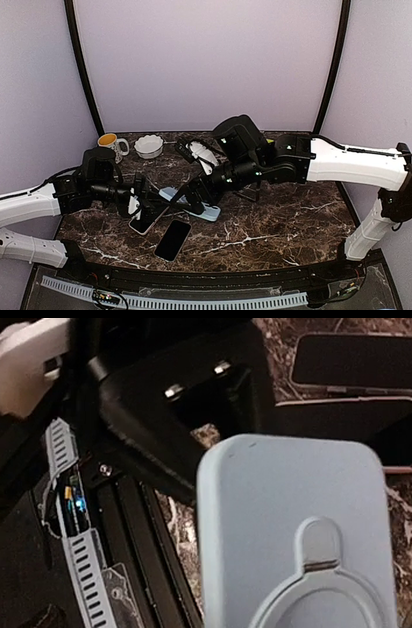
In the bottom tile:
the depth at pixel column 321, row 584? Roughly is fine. roughly 12 centimetres
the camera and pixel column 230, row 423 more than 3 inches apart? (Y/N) Y
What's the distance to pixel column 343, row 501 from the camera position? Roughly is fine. roughly 13 centimetres
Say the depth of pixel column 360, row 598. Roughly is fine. roughly 13 centimetres
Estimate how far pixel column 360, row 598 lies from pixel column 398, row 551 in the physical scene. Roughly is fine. roughly 22 centimetres
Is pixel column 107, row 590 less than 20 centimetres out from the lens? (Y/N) N
